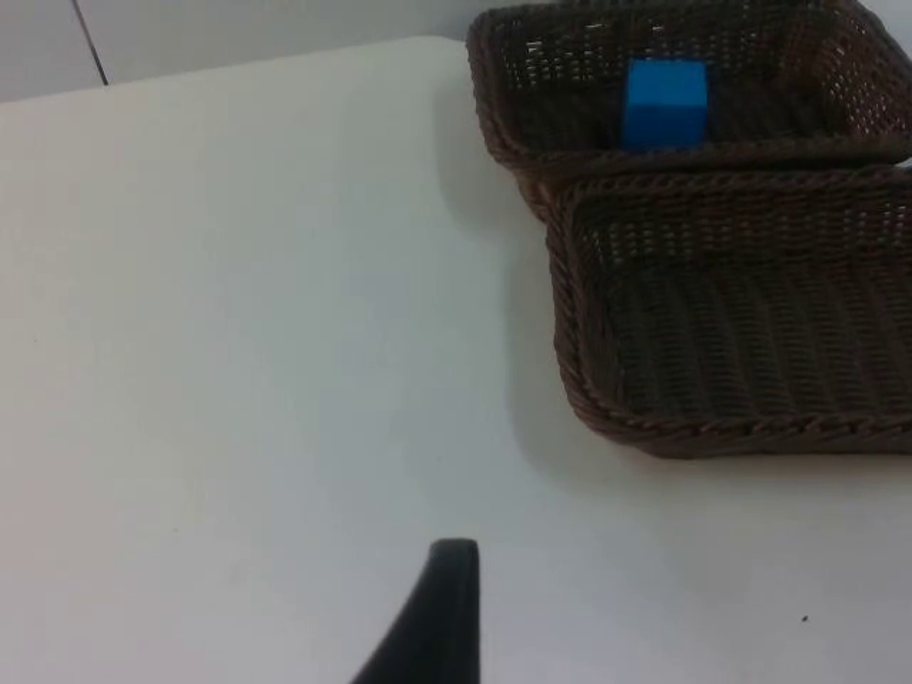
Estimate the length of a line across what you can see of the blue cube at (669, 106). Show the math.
Real size ≈ 5.1 cm
Edges: (624, 106), (706, 106)
Size in the image = 706 - 624 = 82 px
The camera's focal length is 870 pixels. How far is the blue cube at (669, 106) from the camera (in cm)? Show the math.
Distance from the camera = focal length × real size / size in the image = 870 × 5.1 / 82 = 54.1 cm
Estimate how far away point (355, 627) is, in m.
0.410
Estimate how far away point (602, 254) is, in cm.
53.3
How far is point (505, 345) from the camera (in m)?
0.521
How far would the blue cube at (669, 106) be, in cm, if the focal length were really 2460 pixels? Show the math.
Distance from the camera = focal length × real size / size in the image = 2460 × 5.1 / 82 = 153.0 cm
